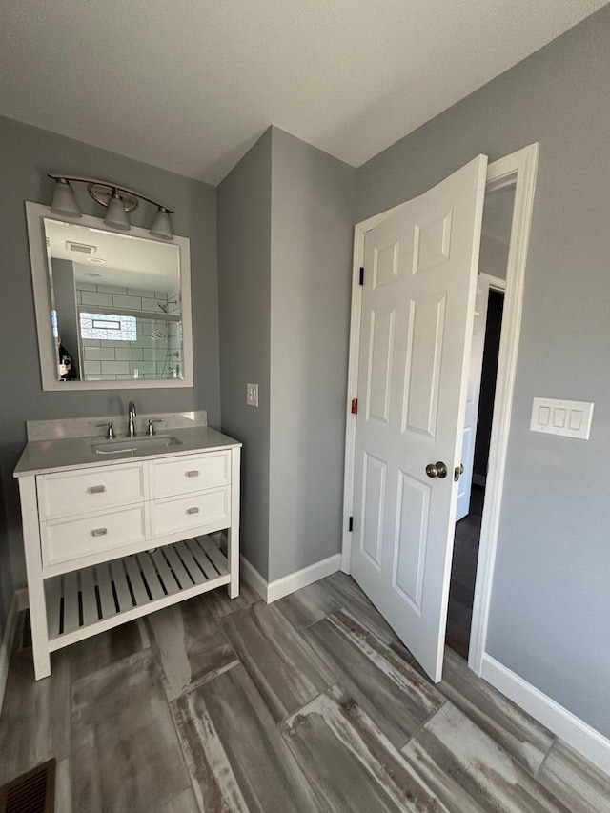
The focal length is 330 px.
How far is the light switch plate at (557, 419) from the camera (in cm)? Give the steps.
Opposite edges: (531, 415), (591, 422)
Actual size ≈ 21.1 cm
Apparent size = √((591 - 531)² + (422 - 415)²) = 60 px
Depth = focal length · actual size / apparent size = 330 · 21.1 / 60 = 116.1 cm
